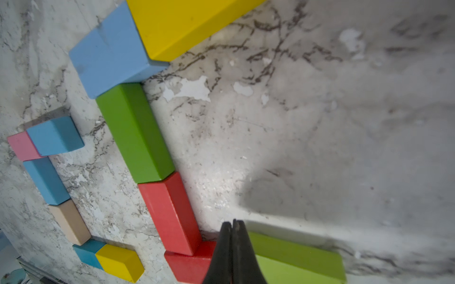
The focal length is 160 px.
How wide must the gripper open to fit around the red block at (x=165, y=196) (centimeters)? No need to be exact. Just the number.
3
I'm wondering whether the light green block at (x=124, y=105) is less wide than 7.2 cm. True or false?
True
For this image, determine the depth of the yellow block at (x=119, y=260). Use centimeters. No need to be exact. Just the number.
18
